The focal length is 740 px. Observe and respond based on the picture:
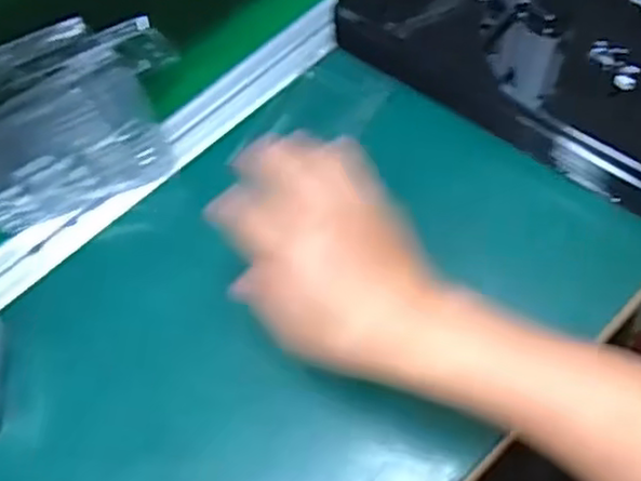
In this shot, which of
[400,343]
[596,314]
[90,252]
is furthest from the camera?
[90,252]

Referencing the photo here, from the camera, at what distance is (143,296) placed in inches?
19.76

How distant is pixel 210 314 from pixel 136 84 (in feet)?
0.617

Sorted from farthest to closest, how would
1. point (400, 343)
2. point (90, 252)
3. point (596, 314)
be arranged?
point (90, 252), point (596, 314), point (400, 343)

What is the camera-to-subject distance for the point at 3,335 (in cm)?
49.2

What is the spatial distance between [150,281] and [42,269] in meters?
0.088

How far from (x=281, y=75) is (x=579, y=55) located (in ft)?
0.728

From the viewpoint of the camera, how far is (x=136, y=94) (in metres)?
0.564

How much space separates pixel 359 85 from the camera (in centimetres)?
56.9

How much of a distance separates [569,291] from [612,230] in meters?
0.053

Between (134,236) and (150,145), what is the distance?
67 millimetres

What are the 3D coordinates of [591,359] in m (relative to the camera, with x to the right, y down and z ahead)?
(0.135, 0.059, 0.355)

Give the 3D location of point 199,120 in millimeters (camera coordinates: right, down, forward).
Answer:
(-88, -88, 564)

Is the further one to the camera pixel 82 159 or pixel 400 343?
pixel 82 159

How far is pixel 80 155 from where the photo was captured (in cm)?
51.1

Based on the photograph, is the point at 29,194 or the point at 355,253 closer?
the point at 355,253

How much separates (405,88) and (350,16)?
0.068 meters

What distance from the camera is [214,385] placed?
466mm

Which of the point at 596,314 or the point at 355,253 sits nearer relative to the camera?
the point at 355,253

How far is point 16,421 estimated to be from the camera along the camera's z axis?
0.479 meters

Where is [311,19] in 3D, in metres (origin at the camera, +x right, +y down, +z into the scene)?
(-0.005, -0.169, 0.583)

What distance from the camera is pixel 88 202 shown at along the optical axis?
0.544 meters

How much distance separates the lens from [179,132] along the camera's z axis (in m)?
0.559
